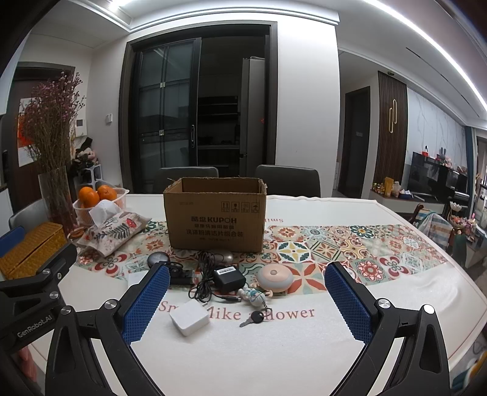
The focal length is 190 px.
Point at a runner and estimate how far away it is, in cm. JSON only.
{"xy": [365, 247], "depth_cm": 45.8}
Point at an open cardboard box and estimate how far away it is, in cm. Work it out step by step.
Pixel: (215, 218)
Edges: (164, 211), (265, 216)
Size in pixels = √((265 - 164)² + (216 - 211)²) = 101 px
Physical size ≈ 22.5 cm
Depth = focal length × physical size / size in pixels = 190 × 22.5 / 101 = 42.3 cm
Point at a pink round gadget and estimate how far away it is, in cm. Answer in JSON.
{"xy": [274, 276], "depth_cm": 32.7}
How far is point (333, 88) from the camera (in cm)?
131.1
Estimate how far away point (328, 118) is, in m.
1.43
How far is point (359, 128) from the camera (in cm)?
271.6
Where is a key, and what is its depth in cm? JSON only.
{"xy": [254, 319], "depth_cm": 26.6}
